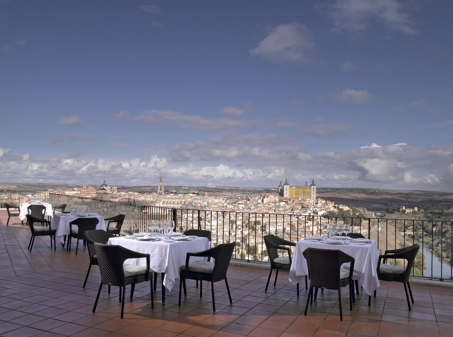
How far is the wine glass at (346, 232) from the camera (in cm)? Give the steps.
Endpoints: (344, 224), (346, 240)
True size: about 25.1 cm
Size in the image = sqrt((346 - 344)^2 + (240 - 224)^2) = 16 px
Focal length: about 340 px
Depth = focal length * true size / size in the image = 340 * 25.1 / 16 = 533.4 cm
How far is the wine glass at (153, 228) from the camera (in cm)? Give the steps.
Endpoints: (151, 220), (151, 235)
True size: about 21.5 cm
Size in the image = 235 - 220 = 15 px
Depth = focal length * true size / size in the image = 340 * 21.5 / 15 = 487.3 cm
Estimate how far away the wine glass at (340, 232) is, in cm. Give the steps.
Endpoints: (340, 223), (340, 239)
True size: about 23.9 cm
Size in the image = 239 - 223 = 16 px
Depth = focal length * true size / size in the image = 340 * 23.9 / 16 = 507.9 cm
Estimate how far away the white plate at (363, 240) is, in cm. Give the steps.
Endpoints: (352, 240), (372, 241)
True size: about 28.3 cm
Size in the image = sqrt((372 - 352)^2 + (241 - 240)^2) = 20 px
Depth = focal length * true size / size in the image = 340 * 28.3 / 20 = 481.1 cm
